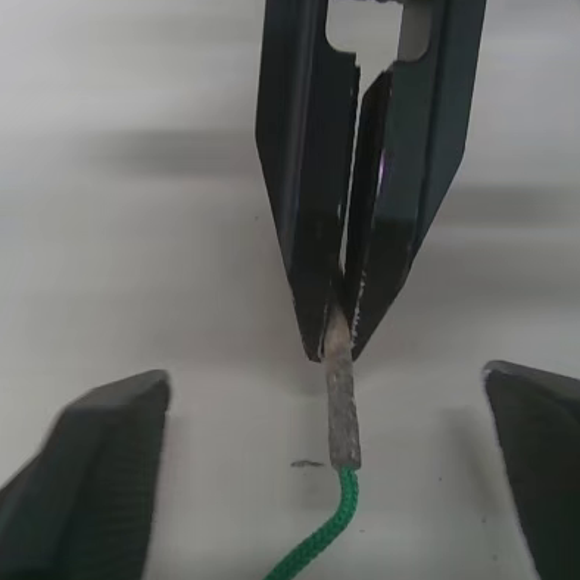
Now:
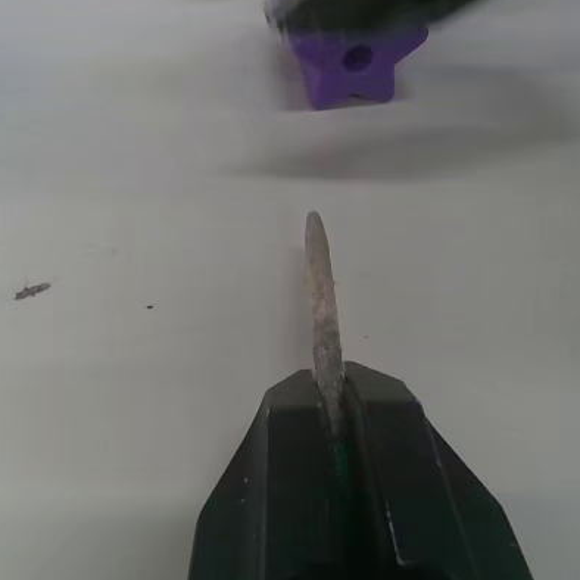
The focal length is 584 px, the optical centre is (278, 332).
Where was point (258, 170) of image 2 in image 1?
[229, 333]
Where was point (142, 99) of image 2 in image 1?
[100, 256]
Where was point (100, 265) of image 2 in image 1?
hidden
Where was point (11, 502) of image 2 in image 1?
out of view
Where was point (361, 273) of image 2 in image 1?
hidden
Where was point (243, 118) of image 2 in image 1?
[209, 271]
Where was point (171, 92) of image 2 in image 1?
[131, 245]
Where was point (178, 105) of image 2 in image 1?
[140, 260]
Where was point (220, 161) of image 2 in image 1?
[187, 325]
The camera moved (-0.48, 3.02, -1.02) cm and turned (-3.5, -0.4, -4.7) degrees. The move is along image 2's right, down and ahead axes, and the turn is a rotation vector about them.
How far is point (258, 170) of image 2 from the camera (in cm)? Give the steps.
In image 1: (229, 333)
Lens distortion: small
Corrected for the turn = (229, 333) rotated by (3.5, 0.4, 4.7) degrees = (235, 293)
Disparity in y = 293 - 170 = 123 px
Pixels from centre = 293 - 332 = -39 px
Depth = (focal length × move down - pixels from centre × move ahead) / disparity = (584 × 3.02 - (-39) × (-1.02)) / 123 = (1763.68 - 39.78) / 123 = 1723.9 / 123 = 14.0 cm
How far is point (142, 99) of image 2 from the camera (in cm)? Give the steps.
In image 1: (100, 256)
Lens distortion: small
Corrected for the turn = (100, 256) rotated by (3.5, 0.4, 4.7) degrees = (111, 205)
Disparity in y = 205 - 99 = 106 px
Pixels from centre = 205 - 332 = -127 px
Depth = (focal length × move down - pixels from centre × move ahead) / disparity = (584 × 3.02 - (-127) × (-1.02)) / 106 = (1763.68 - 129.54) / 106 = 1634.14 / 106 = 15.4 cm
